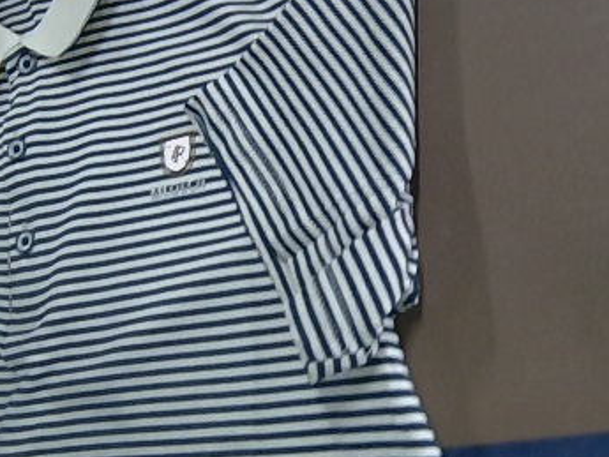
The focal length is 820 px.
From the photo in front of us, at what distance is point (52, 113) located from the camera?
43.4 cm

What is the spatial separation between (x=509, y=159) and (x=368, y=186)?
0.058 m

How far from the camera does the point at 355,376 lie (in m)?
0.325

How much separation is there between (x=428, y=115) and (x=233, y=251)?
105 mm

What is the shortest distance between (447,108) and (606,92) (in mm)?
64

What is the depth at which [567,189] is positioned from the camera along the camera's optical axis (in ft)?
0.990

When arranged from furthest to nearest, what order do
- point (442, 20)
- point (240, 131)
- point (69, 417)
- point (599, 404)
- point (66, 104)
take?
point (66, 104) → point (69, 417) → point (240, 131) → point (442, 20) → point (599, 404)

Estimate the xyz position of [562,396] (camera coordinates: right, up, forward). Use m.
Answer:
(0.094, -0.061, 0.292)

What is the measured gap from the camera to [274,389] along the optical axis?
34.6 centimetres

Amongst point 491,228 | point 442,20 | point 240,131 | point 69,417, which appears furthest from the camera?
point 69,417

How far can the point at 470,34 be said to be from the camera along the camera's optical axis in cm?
33.2

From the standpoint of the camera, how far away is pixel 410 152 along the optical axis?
0.325 m

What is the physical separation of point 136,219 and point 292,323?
0.103 metres

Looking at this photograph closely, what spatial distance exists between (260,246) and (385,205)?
0.062m

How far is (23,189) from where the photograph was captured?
0.436 m

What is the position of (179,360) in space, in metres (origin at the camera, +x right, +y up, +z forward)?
(-0.055, -0.059, 0.374)

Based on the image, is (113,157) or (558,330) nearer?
(558,330)

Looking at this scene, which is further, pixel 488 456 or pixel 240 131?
pixel 240 131

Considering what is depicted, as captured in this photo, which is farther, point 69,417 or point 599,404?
point 69,417

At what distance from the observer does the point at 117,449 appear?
1.249 ft

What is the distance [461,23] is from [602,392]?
0.159 metres

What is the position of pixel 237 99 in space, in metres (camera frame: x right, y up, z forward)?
(-0.030, 0.058, 0.374)

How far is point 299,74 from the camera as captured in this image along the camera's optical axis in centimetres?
36.1
